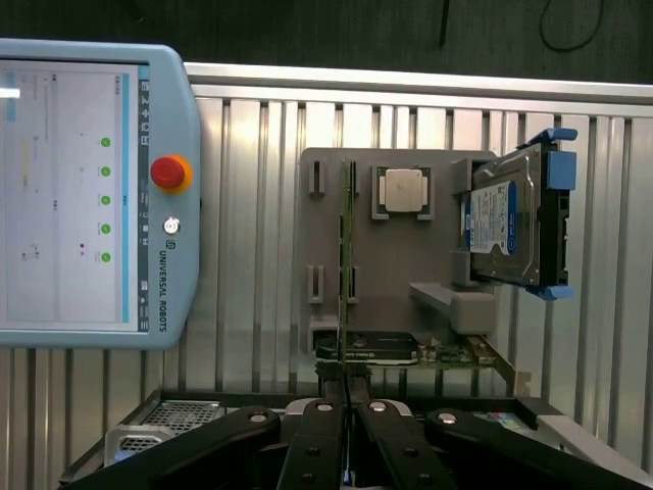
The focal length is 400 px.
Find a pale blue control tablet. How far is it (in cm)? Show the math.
Position in the image: (93, 195)
Opposite edges: (100, 43), (100, 347)
Size in the image = 347 - 43 = 304 px
True size ≈ 29.2 cm
Depth = focal length · true size / size in the image = 400 · 29.2 / 304 = 38.4 cm
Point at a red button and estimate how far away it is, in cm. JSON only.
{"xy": [170, 172], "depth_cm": 36.6}
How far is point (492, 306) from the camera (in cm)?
29.0
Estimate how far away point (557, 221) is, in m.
0.28
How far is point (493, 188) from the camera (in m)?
0.35
